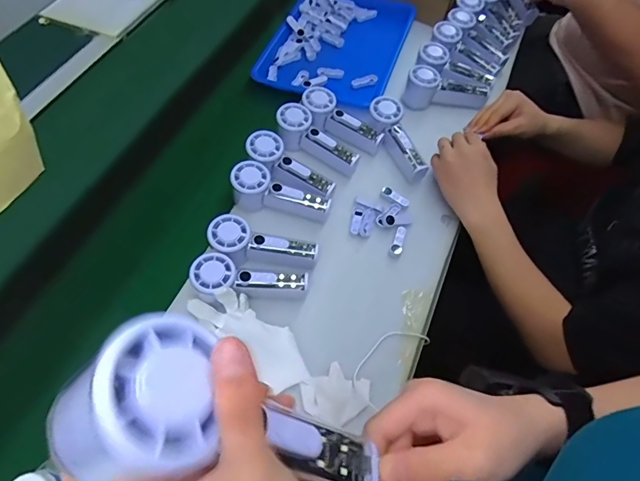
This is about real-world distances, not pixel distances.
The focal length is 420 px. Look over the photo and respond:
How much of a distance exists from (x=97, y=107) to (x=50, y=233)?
258 millimetres

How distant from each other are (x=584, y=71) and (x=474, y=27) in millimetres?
272

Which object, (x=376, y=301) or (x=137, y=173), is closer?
(x=376, y=301)

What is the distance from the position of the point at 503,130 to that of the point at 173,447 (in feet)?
2.33

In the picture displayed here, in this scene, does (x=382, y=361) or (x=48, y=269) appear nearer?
(x=382, y=361)

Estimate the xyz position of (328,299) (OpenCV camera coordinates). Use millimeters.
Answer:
(12, 85, 612)

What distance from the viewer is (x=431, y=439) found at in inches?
9.82

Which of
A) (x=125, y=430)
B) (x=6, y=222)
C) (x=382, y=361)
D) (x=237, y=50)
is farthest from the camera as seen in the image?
(x=237, y=50)

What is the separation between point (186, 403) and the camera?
161 mm

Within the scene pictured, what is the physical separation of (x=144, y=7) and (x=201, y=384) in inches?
37.75

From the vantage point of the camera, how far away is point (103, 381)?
0.481 ft

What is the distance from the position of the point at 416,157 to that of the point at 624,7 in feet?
1.50

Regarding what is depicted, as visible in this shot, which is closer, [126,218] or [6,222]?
[6,222]

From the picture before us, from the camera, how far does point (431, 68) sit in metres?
0.78

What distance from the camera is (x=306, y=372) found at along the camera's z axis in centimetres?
54.1

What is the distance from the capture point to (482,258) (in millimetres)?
626

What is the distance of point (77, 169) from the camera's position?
2.649 ft

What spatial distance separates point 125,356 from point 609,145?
0.88 m

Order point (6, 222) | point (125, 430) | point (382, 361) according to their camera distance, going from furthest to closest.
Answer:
point (6, 222)
point (382, 361)
point (125, 430)

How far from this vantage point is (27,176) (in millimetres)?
246

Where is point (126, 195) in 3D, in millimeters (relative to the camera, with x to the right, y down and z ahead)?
(-392, -90, 859)

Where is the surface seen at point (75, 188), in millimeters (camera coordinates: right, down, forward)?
(-470, -100, 814)

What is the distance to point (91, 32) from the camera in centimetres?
86.4
